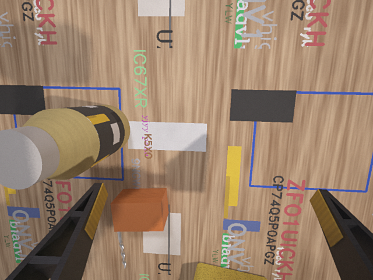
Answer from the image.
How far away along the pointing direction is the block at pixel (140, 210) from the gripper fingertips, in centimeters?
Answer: About 3.6cm, forward only.
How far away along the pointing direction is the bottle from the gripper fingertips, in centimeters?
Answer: About 2.4cm, forward only.
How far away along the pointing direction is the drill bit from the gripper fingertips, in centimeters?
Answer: About 3.0cm, forward only.
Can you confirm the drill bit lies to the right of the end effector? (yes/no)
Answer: No.
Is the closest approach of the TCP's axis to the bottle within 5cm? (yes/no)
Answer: No.
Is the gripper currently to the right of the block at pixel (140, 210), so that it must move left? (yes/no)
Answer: Yes.
